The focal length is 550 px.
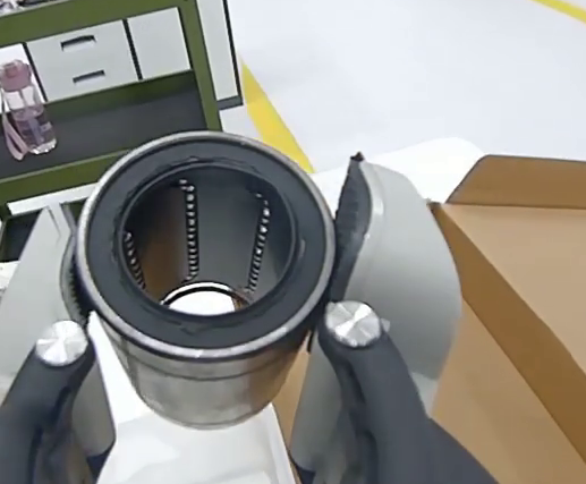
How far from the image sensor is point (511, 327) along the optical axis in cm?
45.5

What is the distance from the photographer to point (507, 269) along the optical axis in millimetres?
457

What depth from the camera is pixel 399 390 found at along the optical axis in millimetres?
84

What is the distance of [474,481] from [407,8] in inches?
104.29

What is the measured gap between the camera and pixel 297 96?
2.009 m

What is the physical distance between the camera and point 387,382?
0.084 metres

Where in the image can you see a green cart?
[52,83]

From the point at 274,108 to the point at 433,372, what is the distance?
6.374 ft

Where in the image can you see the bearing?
[205, 298]

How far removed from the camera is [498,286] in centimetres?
46.0

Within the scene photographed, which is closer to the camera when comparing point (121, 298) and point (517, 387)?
point (121, 298)

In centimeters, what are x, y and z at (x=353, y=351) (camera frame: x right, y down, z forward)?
(0.9, 1.7, 8.8)

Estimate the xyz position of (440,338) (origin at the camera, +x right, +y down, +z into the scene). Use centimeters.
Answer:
(2.6, 1.7, 10.3)

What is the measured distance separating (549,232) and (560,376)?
156mm

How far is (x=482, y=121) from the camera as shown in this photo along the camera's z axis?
1.742 m

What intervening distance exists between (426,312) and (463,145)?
61.3 centimetres

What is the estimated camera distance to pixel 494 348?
479mm
